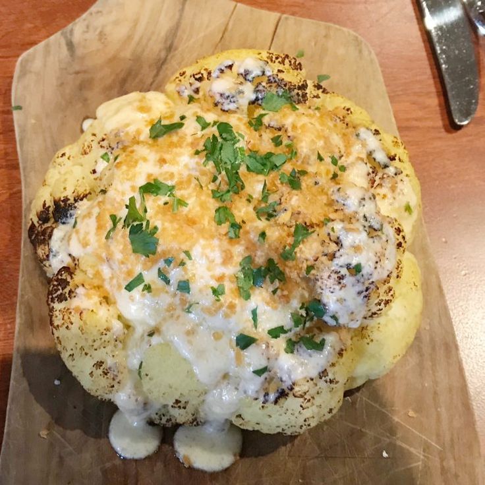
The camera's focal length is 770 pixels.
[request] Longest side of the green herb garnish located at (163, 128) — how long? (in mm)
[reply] 16 mm
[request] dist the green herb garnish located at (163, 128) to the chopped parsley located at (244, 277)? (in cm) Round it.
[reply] 8 cm
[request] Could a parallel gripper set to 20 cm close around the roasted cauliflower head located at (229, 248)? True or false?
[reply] true
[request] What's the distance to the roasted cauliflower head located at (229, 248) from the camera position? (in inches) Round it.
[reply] 13 in
